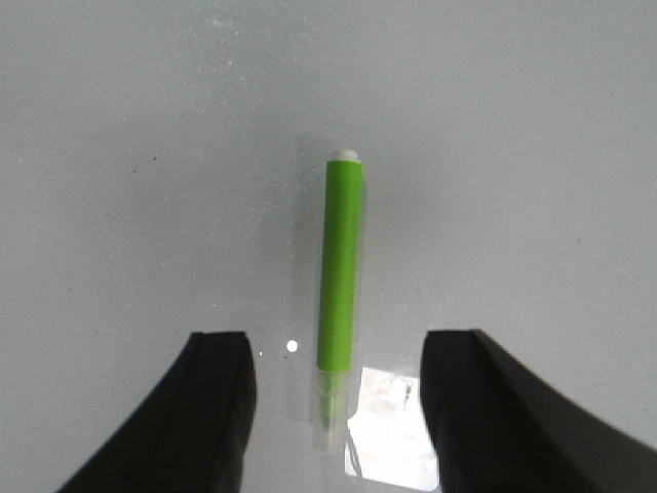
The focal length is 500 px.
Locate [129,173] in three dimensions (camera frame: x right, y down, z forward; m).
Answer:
(-0.090, -0.028, 0.235)

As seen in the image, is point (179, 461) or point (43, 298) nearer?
point (179, 461)

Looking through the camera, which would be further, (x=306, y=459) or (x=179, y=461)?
(x=306, y=459)

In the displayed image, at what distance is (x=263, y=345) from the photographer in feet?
0.769

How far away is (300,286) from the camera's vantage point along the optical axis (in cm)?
23.5

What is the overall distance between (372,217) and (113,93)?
0.435ft

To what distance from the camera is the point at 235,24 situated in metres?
0.236

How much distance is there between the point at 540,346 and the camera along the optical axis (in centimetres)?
23.2

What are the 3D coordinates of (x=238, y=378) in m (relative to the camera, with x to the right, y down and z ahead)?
(-0.017, 0.028, 0.097)

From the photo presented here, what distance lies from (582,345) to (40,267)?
25.1 centimetres

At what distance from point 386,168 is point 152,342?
135mm

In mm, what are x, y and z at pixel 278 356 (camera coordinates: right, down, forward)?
(-22, 57, 234)

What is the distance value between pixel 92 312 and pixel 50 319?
20 millimetres

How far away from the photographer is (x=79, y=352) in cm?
23.5

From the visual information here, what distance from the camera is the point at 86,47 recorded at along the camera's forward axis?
236mm

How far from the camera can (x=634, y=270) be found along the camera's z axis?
23.2 centimetres

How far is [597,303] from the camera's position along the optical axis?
0.232 meters

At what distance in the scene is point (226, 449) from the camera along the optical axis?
82 millimetres

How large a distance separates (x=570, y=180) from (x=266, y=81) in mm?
147

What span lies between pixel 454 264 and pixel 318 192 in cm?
7.1

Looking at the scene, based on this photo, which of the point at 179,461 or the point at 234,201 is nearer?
the point at 179,461
